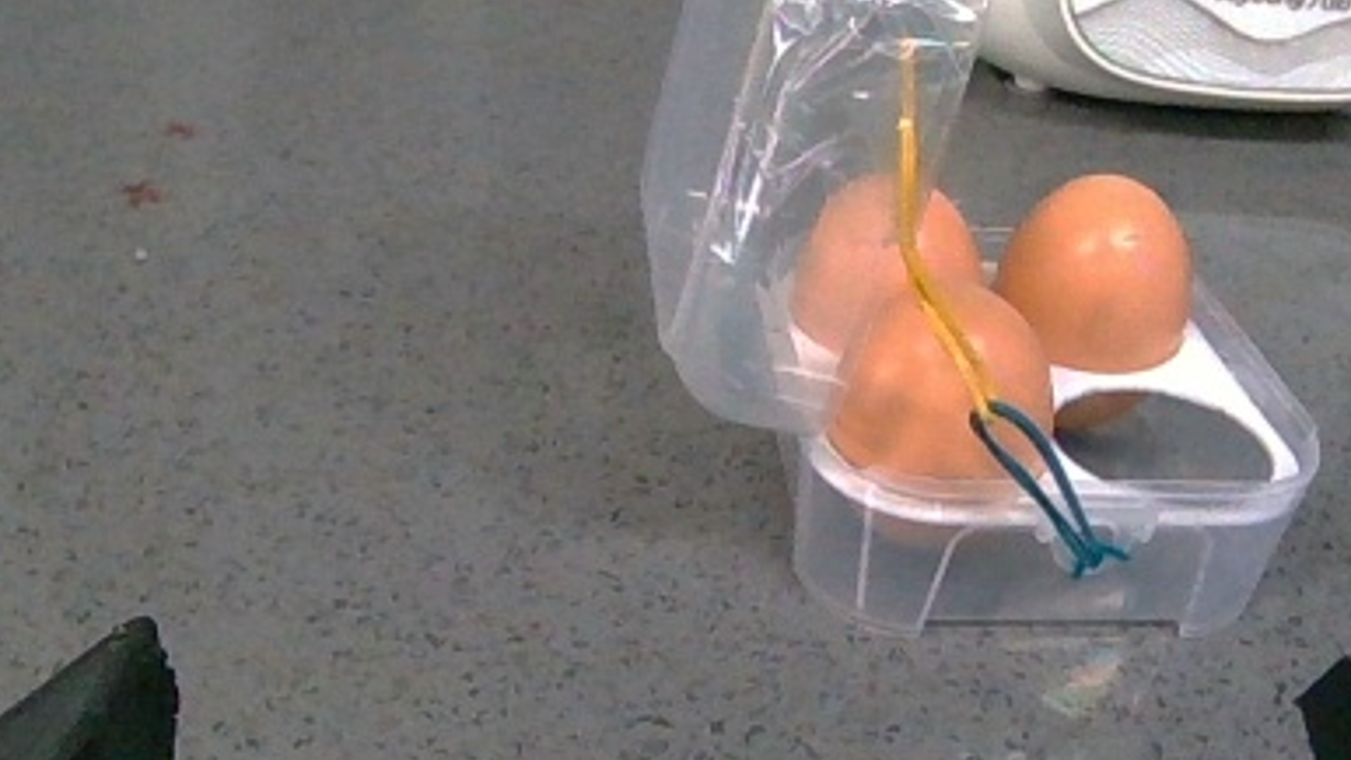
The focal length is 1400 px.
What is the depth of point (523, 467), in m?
0.305
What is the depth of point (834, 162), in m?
0.212
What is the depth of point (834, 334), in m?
0.240
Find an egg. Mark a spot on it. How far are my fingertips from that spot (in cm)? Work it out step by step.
Where the fingertips would meet: pixel (740, 673), depth ≈ 10.2 cm
Egg: pixel (1097, 267), depth ≈ 28.4 cm
Ahead = object depth − fingertip depth = 28.4 − 10.2 = 18.2 cm
Right of the fingertips ≈ 8.9 cm
Down from the fingertips ≈ -4.4 cm
Straight-line distance = √(ahead² + right² + down²) = √(18.2² + 8.9² + (-4.4)²) = 20.7 cm
